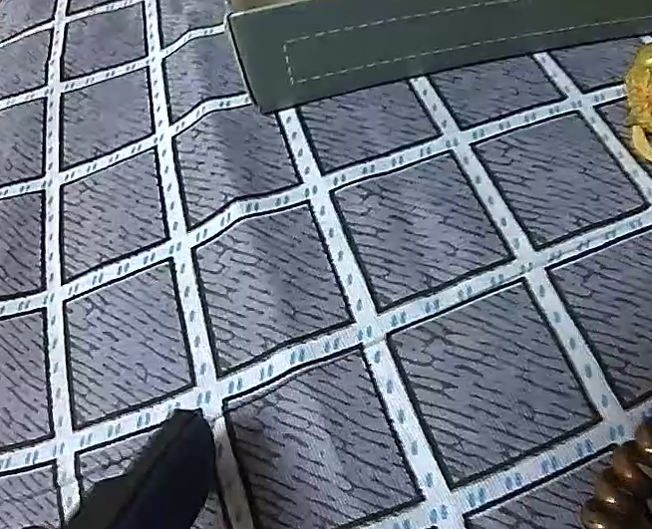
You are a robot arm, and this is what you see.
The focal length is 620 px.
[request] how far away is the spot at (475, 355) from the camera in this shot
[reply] 12.6 cm
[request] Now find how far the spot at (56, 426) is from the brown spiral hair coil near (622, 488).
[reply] 12.4 cm
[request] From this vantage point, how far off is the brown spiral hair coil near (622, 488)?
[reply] 9.8 cm
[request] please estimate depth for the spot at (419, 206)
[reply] 14.9 cm
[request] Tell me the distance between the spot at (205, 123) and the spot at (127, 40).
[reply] 6.7 cm
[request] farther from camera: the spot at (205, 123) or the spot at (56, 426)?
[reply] the spot at (205, 123)
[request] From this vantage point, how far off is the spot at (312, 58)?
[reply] 16.1 cm
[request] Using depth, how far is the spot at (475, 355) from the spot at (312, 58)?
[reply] 9.0 cm
